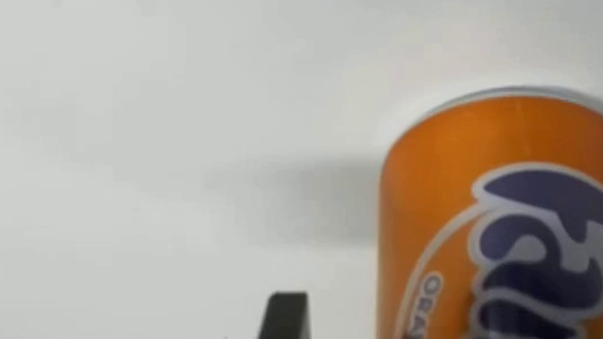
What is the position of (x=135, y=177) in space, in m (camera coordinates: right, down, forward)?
(-0.039, 0.002, 0.202)

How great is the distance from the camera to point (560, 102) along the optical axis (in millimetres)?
160

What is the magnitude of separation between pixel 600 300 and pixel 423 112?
5.8 cm

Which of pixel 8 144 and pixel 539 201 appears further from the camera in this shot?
pixel 8 144

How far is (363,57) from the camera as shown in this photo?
0.163 meters

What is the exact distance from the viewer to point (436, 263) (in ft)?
0.476

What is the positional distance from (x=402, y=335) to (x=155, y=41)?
0.241ft

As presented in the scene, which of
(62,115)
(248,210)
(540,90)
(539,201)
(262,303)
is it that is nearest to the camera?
(539,201)

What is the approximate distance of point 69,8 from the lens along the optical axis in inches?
6.35

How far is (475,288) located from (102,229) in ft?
0.386

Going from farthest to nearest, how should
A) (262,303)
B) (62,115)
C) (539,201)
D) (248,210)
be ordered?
1. (262,303)
2. (248,210)
3. (62,115)
4. (539,201)

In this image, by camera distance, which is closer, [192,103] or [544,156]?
[544,156]

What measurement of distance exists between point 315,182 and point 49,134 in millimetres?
60

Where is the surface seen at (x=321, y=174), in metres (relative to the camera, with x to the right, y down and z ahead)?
(0.005, 0.001, 0.193)

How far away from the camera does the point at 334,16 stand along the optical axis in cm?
15.5

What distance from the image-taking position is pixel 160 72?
17.2 cm

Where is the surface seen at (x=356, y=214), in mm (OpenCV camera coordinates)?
(14, 11, 204)

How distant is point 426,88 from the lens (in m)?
0.167

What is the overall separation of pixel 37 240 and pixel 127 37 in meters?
0.087

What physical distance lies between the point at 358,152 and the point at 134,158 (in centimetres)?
5.2

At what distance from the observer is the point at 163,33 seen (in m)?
0.164

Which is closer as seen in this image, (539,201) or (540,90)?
(539,201)

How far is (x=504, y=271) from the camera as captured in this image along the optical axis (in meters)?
0.136
